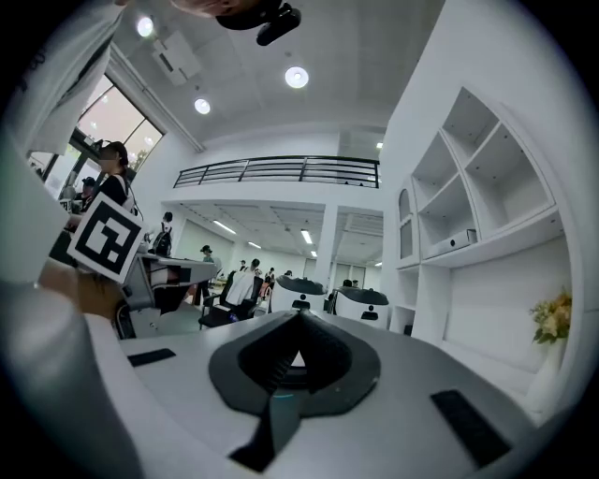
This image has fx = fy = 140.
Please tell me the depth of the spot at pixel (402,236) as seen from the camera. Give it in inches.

Its depth is about 34.7 inches.

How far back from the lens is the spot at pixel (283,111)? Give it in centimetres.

Looks like 315.8 centimetres.

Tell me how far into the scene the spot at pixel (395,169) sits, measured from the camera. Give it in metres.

The spot at pixel (395,169) sits about 1.598 metres away.

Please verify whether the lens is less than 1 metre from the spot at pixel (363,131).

nope

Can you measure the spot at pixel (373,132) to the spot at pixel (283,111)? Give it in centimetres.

Best guess: 255.3 centimetres.

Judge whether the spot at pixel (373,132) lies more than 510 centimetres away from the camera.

nope

